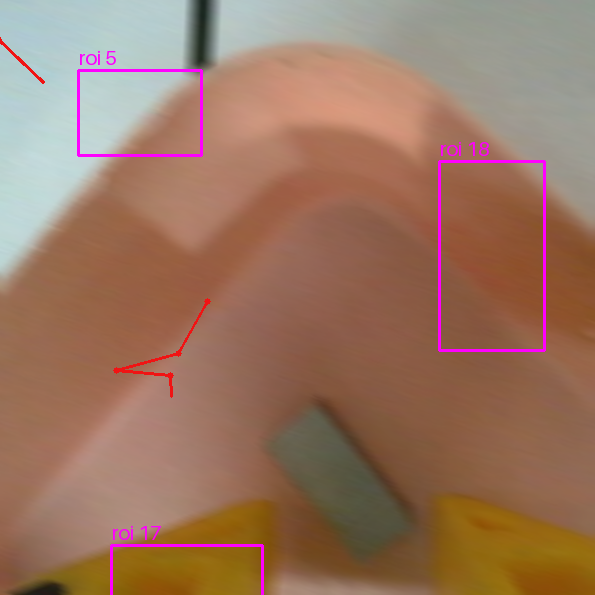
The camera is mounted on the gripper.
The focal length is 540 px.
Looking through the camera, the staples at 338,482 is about 3.8 inches away.
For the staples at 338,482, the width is 0.5 inches.
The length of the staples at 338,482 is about 1.1 inches.
